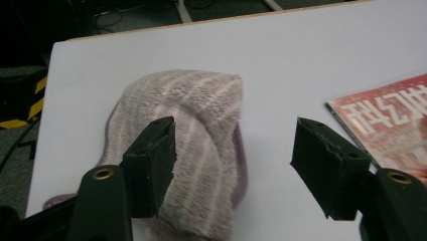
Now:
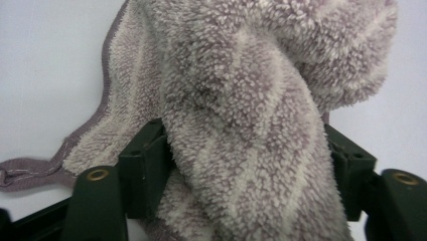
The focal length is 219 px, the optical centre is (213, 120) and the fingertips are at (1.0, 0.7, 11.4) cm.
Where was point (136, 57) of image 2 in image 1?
[121, 125]
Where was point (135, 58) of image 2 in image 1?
[121, 126]
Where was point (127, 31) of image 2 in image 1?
[118, 113]
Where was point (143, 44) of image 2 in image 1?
[125, 118]
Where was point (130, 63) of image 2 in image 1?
[118, 129]
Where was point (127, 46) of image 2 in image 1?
[118, 121]
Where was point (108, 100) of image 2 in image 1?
[106, 152]
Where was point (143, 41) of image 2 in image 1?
[125, 117]
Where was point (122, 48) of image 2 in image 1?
[115, 122]
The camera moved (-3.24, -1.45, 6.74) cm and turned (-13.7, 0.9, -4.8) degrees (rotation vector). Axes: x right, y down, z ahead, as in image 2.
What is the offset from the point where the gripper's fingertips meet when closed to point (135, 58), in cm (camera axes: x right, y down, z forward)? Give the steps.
Match in image 1: (121, 126)
Lens distortion: small, but the shift is too small to rely on once the turn is undone
Depth by eye ≈ 10.3 cm
Right of the camera = (x - centre x) × depth / focal length = (135 - 213) × 10.3 / 219 = -3.7 cm
Down from the camera = (y - centre y) × depth / focal length = (58 - 120) × 10.3 / 219 = -2.9 cm
From the fingertips = (right, down, depth) - fingertips = (-3.7, -2.9, 10.3) - (1.0, 0.7, 11.4) = (-4.7, -3.6, -1.1) cm
Between the fingers? no
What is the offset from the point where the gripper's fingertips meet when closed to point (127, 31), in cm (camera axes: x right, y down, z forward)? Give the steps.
Match in image 1: (118, 113)
Lens distortion: small, but the shift is too small to rely on once the turn is undone
Depth by eye ≈ 10.9 cm
Right of the camera = (x - centre x) × depth / focal length = (127 - 213) × 10.9 / 219 = -4.3 cm
Down from the camera = (y - centre y) × depth / focal length = (31 - 120) × 10.9 / 219 = -4.4 cm
From the fingertips = (right, down, depth) - fingertips = (-4.3, -4.4, 10.9) - (1.0, 0.7, 11.4) = (-5.3, -5.1, -0.5) cm
Between the fingers? no
